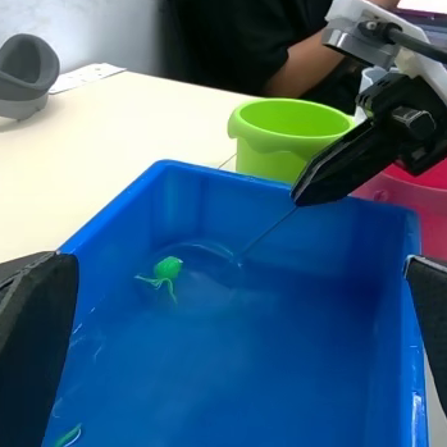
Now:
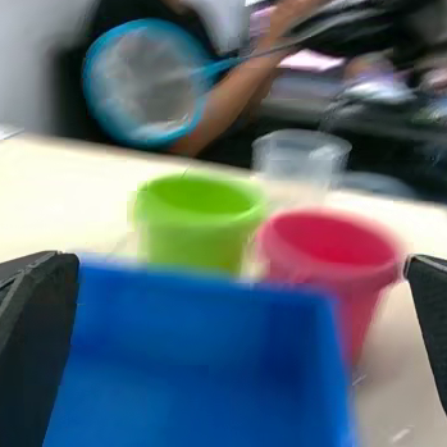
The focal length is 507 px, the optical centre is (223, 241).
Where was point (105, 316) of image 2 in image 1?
[194, 219]
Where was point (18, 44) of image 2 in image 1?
out of view
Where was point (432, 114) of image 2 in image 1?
out of view
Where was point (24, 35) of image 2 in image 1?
out of view
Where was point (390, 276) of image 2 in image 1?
out of view
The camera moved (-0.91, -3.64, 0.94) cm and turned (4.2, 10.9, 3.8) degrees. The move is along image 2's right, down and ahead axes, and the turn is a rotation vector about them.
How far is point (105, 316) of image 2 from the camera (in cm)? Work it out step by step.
Match in image 1: (194, 219)
Lens distortion: small
With the camera's turn undone = (194, 219) rotated by (-4.2, -10.9, -3.8) degrees = (95, 261)
Parallax in y = 261 - 316 = -55 px
Pixels from centre = 261 - 241 = 20 px
Depth = (focal length * move down - pixels from centre * move ahead) / parallax = (507 * (-3.64) - 20 * 0.94) / (-55) = (-1845.48 - 18.8) / (-55) = -1864.28 / (-55) = 33.9 cm
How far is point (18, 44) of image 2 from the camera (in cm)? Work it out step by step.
Match in image 1: out of view, so can't triangulate
Estimated depth: about 88.9 cm
